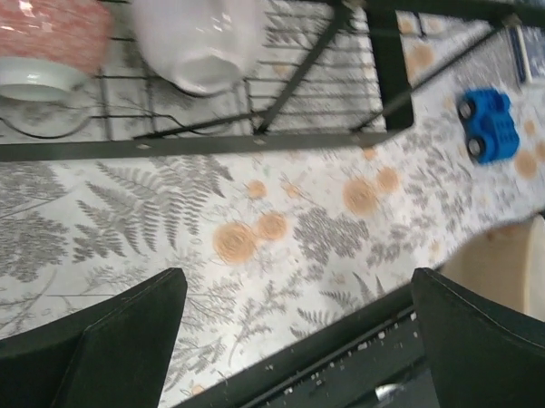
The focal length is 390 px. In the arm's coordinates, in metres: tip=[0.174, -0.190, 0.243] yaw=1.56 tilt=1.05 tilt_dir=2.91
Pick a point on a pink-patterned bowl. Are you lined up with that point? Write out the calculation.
Pink-patterned bowl: at (28, 43)
Going straight down, the gripper lands at: (216, 273)
Gap right in the image ≈ -0.136 m
Gap up in the image ≈ 0.143 m
Image right, in the arm's axes = (cos(yaw), sin(yaw)) = (cos(1.56), sin(1.56)) = (0.011, 1.000)
Image up, in the arm's axes = (-sin(yaw), cos(yaw)) = (-1.000, 0.011)
Move = gap right · image right + gap up · image up = -0.136 · (0.011, 1.000) + 0.143 · (-1.000, 0.011) = (-0.144, -0.134) m
Target = tip + move = (0.174, -0.190) + (-0.144, -0.134) = (0.030, -0.324) m
Distance to move = √((-0.144)² + (-0.134)²) = 0.197 m
Lined up (within 0.02 m)? 0.197 ≥ 0.02, so no
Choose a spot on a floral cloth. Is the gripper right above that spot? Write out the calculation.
Floral cloth: at (297, 230)
Going straight down, the gripper lands at: (216, 273)
Gap right in the image ≈ 0.081 m
Gap up in the image ≈ 0.044 m
Image right, in the arm's axes = (cos(yaw), sin(yaw)) = (cos(1.56), sin(1.56)) = (0.011, 1.000)
Image up, in the arm's axes = (-sin(yaw), cos(yaw)) = (-1.000, 0.011)
Move = gap right · image right + gap up · image up = 0.081 · (0.011, 1.000) + 0.044 · (-1.000, 0.011) = (-0.043, 0.081) m
Target = tip + move = (0.174, -0.190) + (-0.043, 0.081) = (0.131, -0.109) m
Distance to move = √((-0.043)² + 0.081²) = 0.092 m
Lined up (within 0.02 m)? 0.092 ≥ 0.02, so no
